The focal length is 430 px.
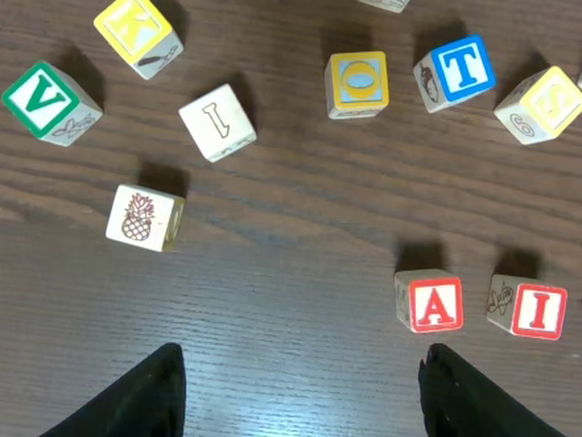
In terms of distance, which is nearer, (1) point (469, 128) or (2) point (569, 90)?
(2) point (569, 90)

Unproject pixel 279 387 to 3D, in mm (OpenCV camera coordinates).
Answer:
(-7, 104, 264)

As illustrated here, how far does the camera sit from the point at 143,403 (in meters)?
0.072

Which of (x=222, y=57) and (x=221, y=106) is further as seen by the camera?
(x=222, y=57)

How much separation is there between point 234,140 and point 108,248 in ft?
0.336

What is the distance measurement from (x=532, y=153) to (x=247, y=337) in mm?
211

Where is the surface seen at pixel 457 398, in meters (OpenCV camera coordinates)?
(0.029, 0.031, 0.074)

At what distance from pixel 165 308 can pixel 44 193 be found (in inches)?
3.86

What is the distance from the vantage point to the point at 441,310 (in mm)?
236

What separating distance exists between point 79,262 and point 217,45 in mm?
152

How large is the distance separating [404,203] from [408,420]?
0.449 ft

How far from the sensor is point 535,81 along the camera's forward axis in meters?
0.235

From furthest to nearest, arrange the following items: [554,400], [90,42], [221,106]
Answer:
[554,400] > [90,42] > [221,106]

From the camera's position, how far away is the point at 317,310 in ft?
0.863

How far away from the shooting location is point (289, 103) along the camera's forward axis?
0.257m

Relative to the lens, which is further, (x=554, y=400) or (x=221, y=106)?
(x=554, y=400)

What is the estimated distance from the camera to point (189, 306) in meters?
0.260

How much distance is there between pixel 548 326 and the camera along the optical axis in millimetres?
238

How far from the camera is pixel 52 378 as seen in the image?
0.849ft

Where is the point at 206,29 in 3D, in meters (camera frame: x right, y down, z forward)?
(-0.050, -0.112, 0.253)

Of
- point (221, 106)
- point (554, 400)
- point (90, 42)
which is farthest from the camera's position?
point (554, 400)

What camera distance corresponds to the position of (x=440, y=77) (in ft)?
0.752

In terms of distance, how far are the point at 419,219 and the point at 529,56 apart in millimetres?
123
